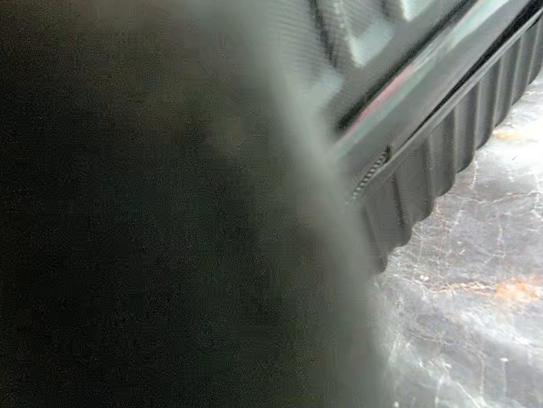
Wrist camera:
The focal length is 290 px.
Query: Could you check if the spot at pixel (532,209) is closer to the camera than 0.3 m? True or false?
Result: True.
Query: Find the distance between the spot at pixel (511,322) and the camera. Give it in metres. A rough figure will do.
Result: Around 0.14 m.
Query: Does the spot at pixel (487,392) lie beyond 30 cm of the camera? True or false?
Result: False.
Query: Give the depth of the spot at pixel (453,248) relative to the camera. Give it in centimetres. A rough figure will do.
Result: The spot at pixel (453,248) sits about 17 cm away.
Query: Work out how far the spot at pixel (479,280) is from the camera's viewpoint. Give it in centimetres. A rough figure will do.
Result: Its depth is about 16 cm.
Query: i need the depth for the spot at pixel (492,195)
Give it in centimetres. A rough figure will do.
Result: Roughly 18 cm from the viewpoint.
